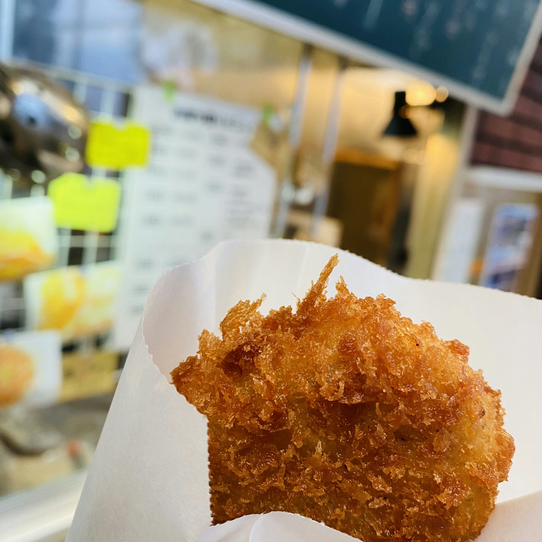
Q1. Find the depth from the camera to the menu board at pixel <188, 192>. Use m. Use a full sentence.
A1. The estimated depth of the menu board at pixel <188, 192> from the camera is 1.42 metres.

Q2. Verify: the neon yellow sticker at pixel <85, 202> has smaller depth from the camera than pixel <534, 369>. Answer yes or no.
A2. No.

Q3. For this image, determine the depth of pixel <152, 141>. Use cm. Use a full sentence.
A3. The camera is separated from pixel <152, 141> by 133 centimetres.

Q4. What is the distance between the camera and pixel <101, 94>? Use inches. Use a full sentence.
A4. The distance from the camera to pixel <101, 94> is 50 inches.

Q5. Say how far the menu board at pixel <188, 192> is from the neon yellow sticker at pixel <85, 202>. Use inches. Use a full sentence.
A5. The distance from the menu board at pixel <188, 192> to the neon yellow sticker at pixel <85, 202> is 8 inches.

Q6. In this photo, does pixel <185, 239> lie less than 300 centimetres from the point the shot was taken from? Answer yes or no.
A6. Yes.

